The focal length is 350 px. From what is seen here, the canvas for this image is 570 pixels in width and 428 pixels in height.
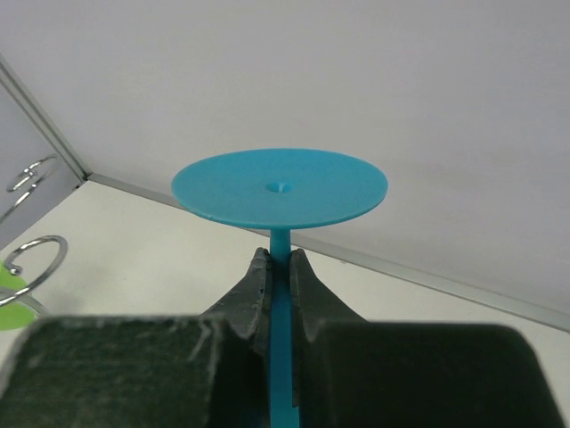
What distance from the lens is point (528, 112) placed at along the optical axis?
30.3cm

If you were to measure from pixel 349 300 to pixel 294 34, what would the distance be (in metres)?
0.36

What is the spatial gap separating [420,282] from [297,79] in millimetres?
337

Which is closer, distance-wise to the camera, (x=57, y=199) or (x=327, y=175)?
(x=327, y=175)

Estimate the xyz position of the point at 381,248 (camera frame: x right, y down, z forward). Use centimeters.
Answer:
(14.8, 4.9, 53.7)

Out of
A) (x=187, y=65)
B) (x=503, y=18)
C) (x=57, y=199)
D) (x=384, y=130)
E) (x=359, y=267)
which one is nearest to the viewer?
(x=503, y=18)

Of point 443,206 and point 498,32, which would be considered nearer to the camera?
point 498,32

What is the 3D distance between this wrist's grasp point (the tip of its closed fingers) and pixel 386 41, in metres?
0.27

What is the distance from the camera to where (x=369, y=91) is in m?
0.36

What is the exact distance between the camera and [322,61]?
0.37 metres

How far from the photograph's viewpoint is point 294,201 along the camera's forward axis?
0.11 m

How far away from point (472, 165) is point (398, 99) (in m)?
0.11

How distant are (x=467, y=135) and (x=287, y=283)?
0.30m

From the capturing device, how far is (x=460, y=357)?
0.105 feet

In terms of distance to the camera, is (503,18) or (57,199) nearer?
(503,18)

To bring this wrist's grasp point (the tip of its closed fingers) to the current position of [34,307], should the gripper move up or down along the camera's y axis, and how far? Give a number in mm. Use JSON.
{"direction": "down", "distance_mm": 60}

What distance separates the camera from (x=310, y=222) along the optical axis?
0.329 ft

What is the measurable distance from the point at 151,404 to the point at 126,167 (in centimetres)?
84.3

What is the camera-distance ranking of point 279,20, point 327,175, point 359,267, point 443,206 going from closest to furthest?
point 327,175 < point 279,20 < point 443,206 < point 359,267

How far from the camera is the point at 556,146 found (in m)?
0.31

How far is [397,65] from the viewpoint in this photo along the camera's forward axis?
13.04 inches

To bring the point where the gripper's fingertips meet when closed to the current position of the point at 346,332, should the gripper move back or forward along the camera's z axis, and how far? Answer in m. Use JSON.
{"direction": "back", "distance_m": 0.116}

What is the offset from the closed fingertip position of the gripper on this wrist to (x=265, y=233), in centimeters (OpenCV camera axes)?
(-3.6, 1.3, 47.8)

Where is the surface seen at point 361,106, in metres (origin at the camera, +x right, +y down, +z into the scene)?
(0.083, -0.121, 0.382)

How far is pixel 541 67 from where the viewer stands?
276 millimetres

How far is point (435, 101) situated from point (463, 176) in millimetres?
96

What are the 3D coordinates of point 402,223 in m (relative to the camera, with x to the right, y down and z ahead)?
(0.160, 0.010, 0.478)
